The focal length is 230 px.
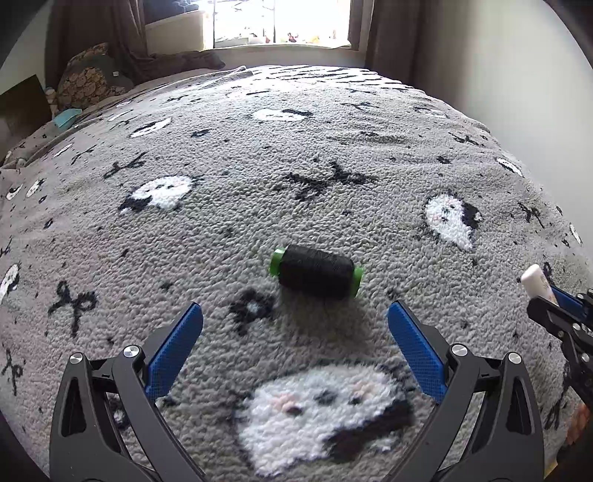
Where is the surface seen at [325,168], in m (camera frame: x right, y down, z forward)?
(0.030, -0.073, 0.231)

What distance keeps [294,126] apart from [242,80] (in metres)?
0.442

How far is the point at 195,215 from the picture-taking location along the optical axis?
0.610ft

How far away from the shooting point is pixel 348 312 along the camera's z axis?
0.134 meters

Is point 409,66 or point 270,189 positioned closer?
point 270,189

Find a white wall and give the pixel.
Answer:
(500, 74)

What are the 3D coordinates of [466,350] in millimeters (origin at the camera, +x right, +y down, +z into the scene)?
(65, 43, 62)

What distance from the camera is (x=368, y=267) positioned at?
0.512 ft

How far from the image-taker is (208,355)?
0.371 feet

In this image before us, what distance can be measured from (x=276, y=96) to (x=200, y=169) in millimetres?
281

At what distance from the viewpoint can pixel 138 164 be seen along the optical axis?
0.252 m

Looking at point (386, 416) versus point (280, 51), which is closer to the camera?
point (386, 416)

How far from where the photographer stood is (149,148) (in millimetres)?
280

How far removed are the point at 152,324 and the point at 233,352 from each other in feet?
0.198

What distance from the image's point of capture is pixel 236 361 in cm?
11.2

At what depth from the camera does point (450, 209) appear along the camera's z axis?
202 millimetres

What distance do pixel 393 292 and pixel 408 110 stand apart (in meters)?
0.463

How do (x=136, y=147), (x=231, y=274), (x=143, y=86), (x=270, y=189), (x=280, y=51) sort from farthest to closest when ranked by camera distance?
(x=280, y=51), (x=143, y=86), (x=136, y=147), (x=270, y=189), (x=231, y=274)

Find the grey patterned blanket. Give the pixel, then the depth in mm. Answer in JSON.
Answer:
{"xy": [333, 156], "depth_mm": 249}
